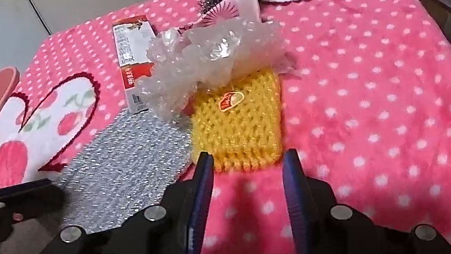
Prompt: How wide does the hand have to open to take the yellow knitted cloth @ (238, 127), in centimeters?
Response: Approx. 5.6 cm

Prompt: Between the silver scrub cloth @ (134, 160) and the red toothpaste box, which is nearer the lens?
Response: The silver scrub cloth

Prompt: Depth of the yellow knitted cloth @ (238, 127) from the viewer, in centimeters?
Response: Approx. 16.4 cm

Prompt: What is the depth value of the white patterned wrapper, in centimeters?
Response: Approx. 22.0 cm

